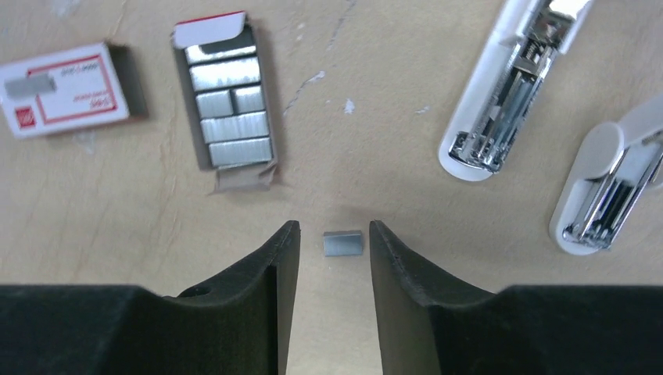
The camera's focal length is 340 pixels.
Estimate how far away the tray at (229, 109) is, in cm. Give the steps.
Actual size ≈ 4.3 cm
Opposite edges: (187, 112), (266, 95)
Size in the image = √((266 − 187)² + (112 − 95)²) = 81 px
Depth = focal length × actual size / size in the image = 340 × 4.3 / 81 = 18.0 cm
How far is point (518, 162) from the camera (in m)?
0.171
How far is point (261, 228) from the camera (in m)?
0.195
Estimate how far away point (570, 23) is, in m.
0.126
